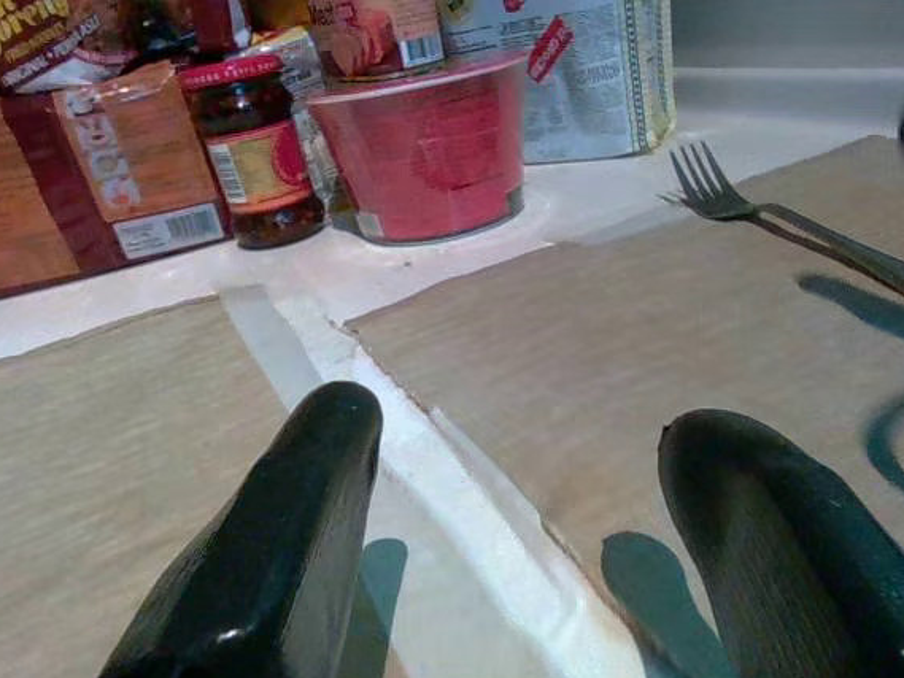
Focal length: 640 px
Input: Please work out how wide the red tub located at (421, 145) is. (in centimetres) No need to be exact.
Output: Something like 11 cm.
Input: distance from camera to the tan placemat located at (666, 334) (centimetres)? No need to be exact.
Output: About 22 cm from the camera.
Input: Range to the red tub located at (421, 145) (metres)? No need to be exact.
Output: It's about 0.33 m away.
